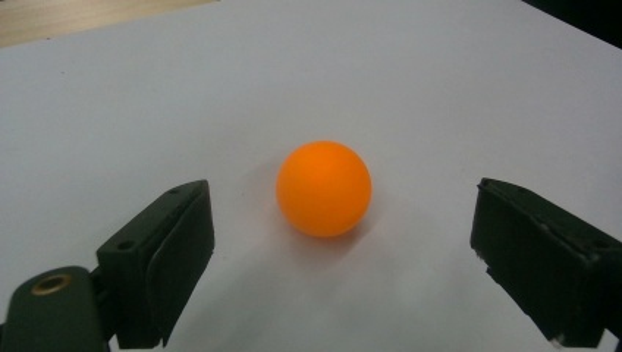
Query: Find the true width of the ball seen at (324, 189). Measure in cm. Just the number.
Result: 3.8
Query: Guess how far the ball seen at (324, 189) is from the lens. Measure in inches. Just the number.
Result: 4.7
